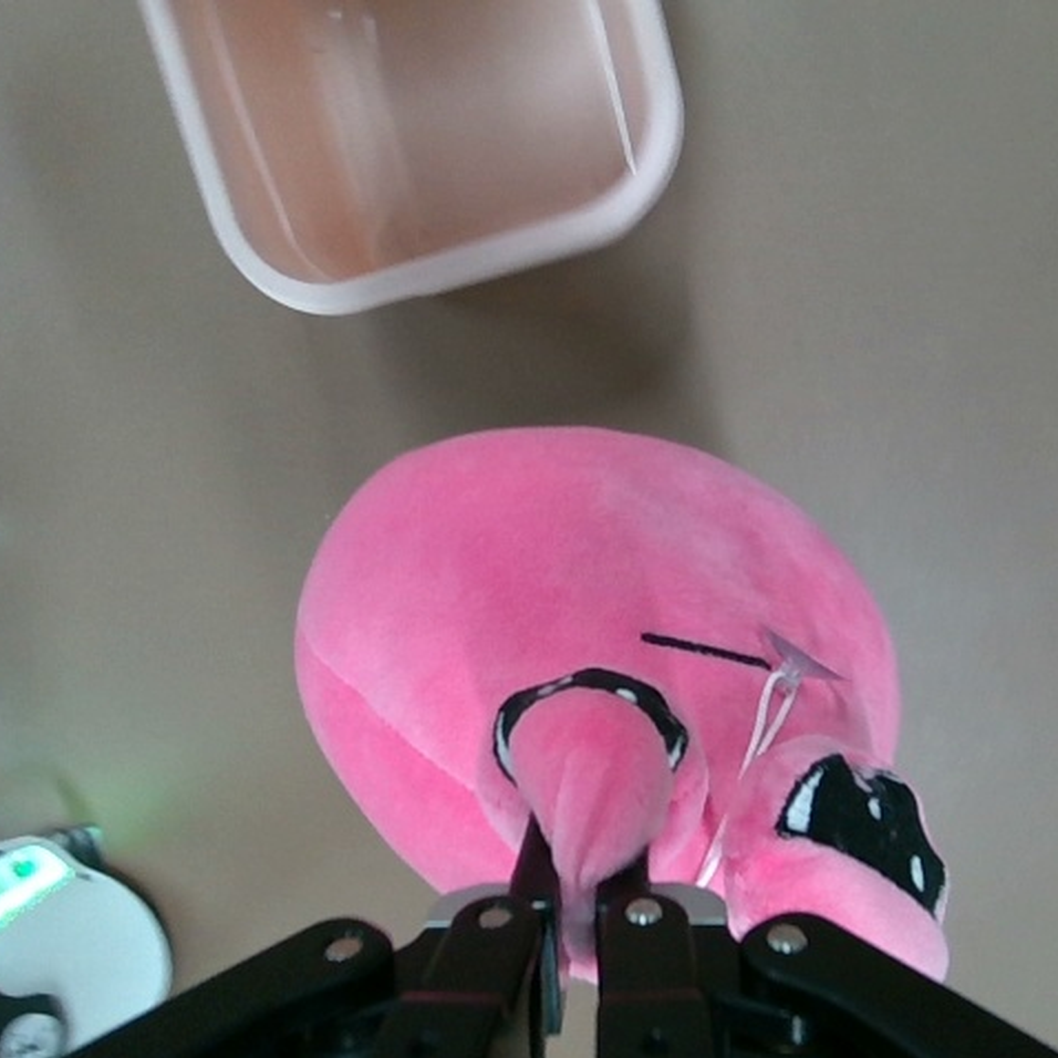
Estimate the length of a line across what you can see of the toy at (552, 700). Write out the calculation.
Real span ≈ 16.7 cm
Edge pixels: (303, 699), (897, 703)
Apparent span = sqrt((897 - 303)^2 + (703 - 699)^2) = 594 px
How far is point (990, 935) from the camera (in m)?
0.578
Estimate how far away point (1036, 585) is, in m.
0.544
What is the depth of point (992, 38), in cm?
50.3
